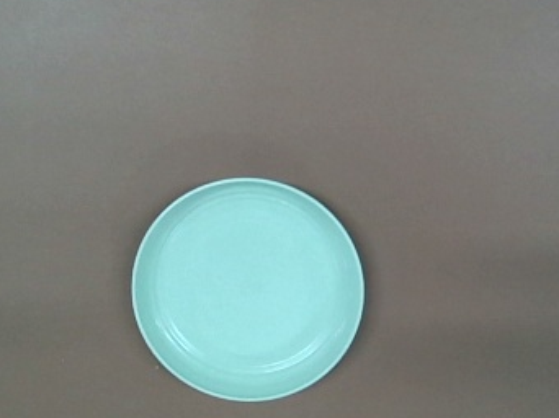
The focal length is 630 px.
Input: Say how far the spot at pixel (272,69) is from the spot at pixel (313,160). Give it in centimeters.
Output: 8.4 centimetres
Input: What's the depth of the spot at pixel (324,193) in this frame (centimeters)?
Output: 54.8 centimetres
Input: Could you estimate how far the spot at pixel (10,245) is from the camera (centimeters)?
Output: 57.5 centimetres
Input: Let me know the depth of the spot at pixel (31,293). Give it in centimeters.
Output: 58.1 centimetres
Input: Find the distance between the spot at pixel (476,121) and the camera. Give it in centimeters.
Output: 52.9 centimetres
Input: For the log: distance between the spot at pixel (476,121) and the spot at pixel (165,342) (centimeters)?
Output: 33.0 centimetres
